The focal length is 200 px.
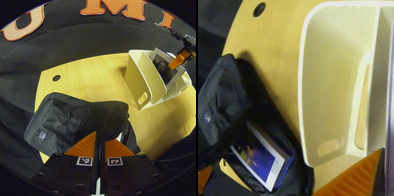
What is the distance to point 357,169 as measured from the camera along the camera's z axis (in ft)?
0.39

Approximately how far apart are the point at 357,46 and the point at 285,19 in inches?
11.13

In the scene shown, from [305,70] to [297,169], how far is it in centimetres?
26.8

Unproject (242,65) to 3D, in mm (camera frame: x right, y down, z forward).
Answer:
(-163, -94, 549)

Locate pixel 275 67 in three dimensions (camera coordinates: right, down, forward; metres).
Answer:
(-0.055, -0.082, 0.494)

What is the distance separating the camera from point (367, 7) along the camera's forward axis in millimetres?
158

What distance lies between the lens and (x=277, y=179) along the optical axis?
0.43 metres

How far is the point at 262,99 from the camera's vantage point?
48.7 cm

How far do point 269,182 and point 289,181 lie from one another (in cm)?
7.7

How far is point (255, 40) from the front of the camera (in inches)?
22.31

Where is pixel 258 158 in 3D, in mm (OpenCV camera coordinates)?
(-112, 166, 474)

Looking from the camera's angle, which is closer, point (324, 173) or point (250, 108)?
point (324, 173)

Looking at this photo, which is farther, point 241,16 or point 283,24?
point 241,16

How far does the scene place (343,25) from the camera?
0.713 feet

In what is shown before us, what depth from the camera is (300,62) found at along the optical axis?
0.22 m

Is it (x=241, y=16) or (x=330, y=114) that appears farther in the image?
(x=241, y=16)

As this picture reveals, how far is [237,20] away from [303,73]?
22.86 inches

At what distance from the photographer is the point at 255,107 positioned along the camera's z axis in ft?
1.59

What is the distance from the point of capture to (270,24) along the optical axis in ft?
1.74

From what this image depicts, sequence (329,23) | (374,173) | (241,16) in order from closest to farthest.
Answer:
(374,173) < (329,23) < (241,16)

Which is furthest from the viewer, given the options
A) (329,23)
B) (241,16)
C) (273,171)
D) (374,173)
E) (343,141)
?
(241,16)

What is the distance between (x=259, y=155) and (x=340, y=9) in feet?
1.35

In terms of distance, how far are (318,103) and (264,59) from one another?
1.031 feet
